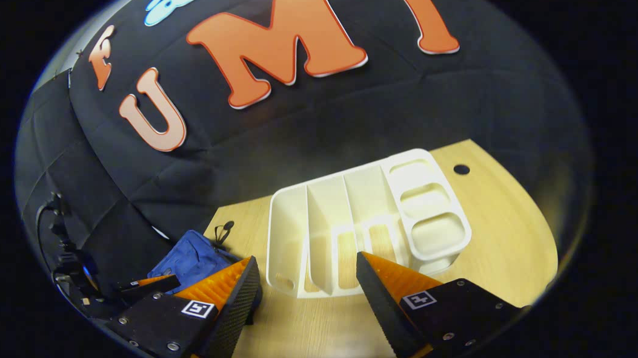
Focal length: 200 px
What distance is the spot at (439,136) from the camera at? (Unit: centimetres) 57.6
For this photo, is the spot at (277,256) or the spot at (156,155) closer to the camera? spot at (277,256)
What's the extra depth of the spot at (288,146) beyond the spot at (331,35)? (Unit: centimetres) 24.2
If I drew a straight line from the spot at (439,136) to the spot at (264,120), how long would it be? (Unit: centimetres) 58.7
